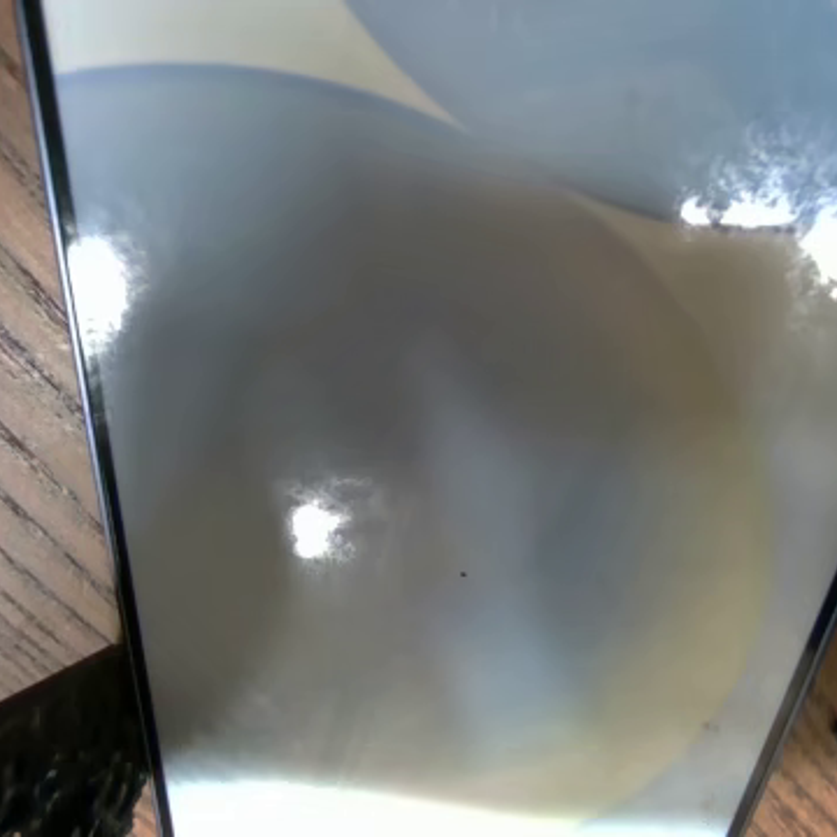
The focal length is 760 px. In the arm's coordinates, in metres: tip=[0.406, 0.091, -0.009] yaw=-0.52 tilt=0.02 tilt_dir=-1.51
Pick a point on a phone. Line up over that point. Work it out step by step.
Phone: pixel (526, 263)
Spot straight below the gripper: (517, 686)
Gap right in the picture ~ 0.001 m
Gap up in the picture ~ 0.055 m
Picture right, in the arm's axes = (cos(yaw), sin(yaw)) = (cos(-0.52), sin(-0.52)) = (0.868, -0.497)
Picture up, in the arm's axes = (-sin(yaw), cos(yaw)) = (0.497, 0.868)
Move = gap right * picture right + gap up * picture up = 0.001 * (0.868, -0.497) + 0.055 * (0.497, 0.868) = (0.028, 0.047) m
Target = tip + move = (0.406, 0.091) + (0.028, 0.047) = (0.434, 0.138) m
Distance to move = sqrt(0.028**2 + 0.047**2) = 0.055 m
Lined up to begin with (within 0.02 m)? 0.055 >= 0.02, so no
